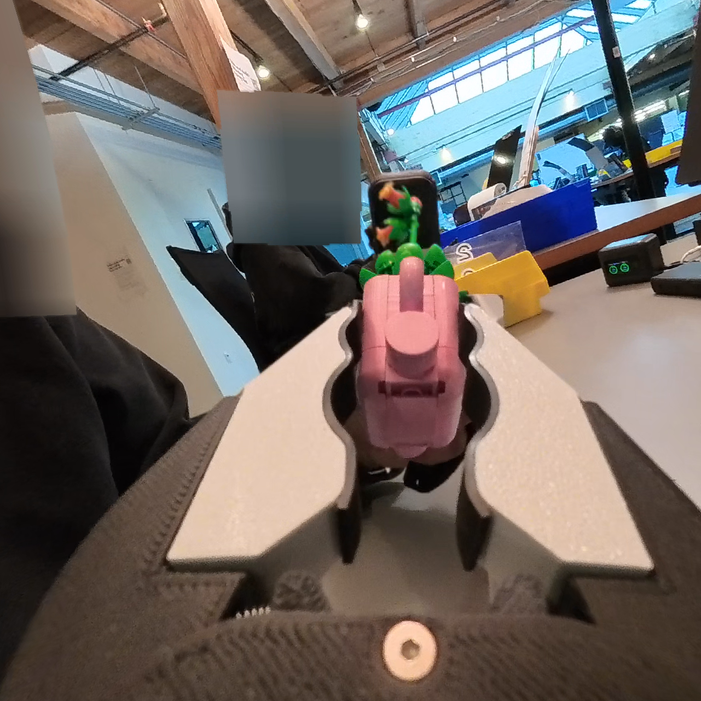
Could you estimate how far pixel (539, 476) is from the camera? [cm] I'd say 7.2 centimetres.
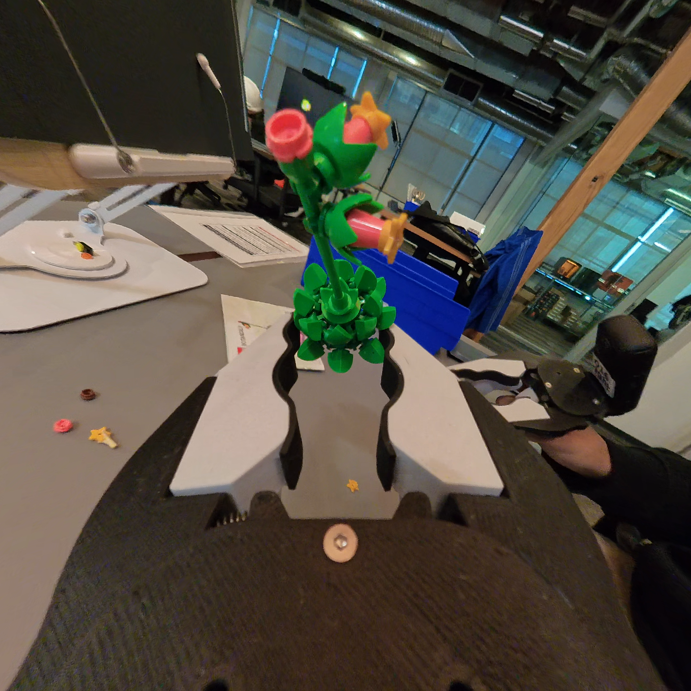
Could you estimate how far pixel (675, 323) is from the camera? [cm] I'd say 375.2 centimetres.
